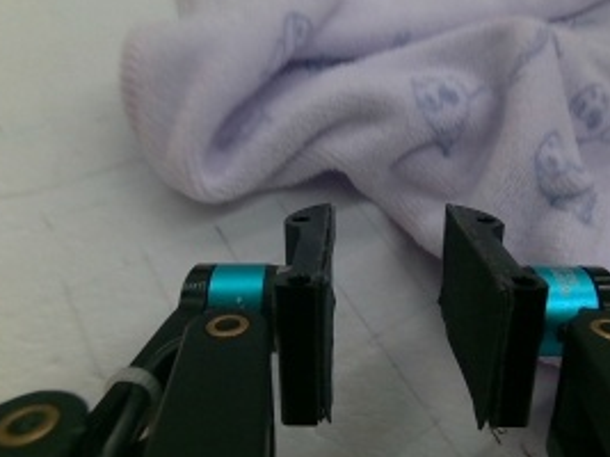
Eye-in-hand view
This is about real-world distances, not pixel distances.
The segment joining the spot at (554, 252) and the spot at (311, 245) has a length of 62 mm.
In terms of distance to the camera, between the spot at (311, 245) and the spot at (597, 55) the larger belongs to the spot at (597, 55).
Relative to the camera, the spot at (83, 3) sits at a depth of 187 mm.
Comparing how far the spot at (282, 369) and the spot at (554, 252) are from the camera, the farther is the spot at (554, 252).
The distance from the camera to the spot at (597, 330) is 67 mm.
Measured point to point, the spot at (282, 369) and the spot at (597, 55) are 161 mm apart.
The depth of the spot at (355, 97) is 128 mm.
